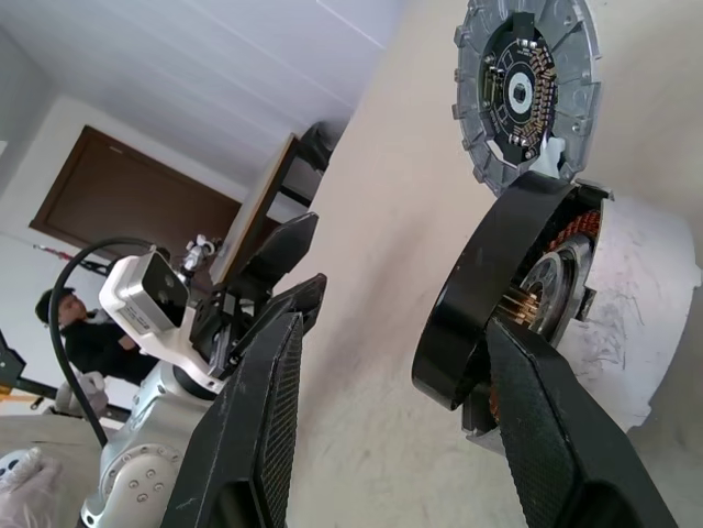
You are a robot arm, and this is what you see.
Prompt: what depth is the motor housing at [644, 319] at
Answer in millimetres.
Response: ~98 mm

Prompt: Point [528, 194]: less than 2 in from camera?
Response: No

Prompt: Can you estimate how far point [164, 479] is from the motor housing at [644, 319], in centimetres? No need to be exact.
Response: ~29 cm

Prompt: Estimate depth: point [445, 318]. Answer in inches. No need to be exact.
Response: ~4 in

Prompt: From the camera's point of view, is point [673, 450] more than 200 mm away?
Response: No

